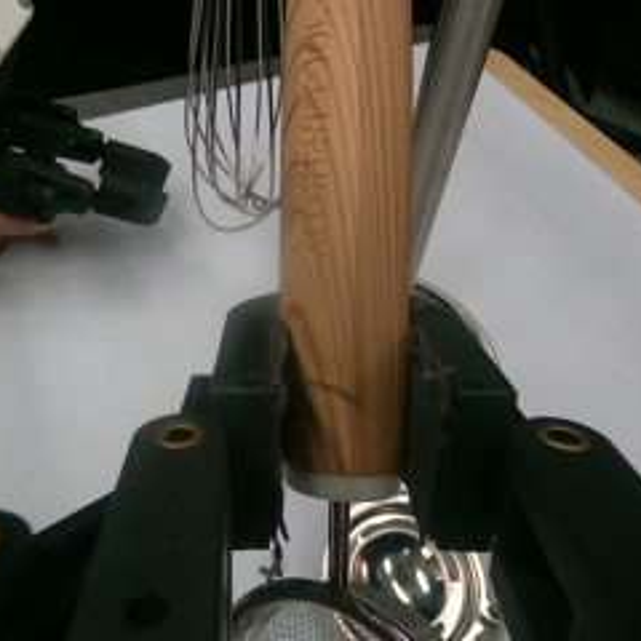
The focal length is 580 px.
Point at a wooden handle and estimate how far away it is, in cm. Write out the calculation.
Position in the image: (348, 86)
Endpoints: (281, 249), (409, 249)
Apparent size = 409 - 281 = 128 px
Physical size ~ 2.1 cm
Depth = focal length * physical size / apparent size = 580 * 2.1 / 128 = 9.5 cm
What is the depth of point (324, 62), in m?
0.09
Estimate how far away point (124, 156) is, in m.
0.35
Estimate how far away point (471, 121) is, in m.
0.48
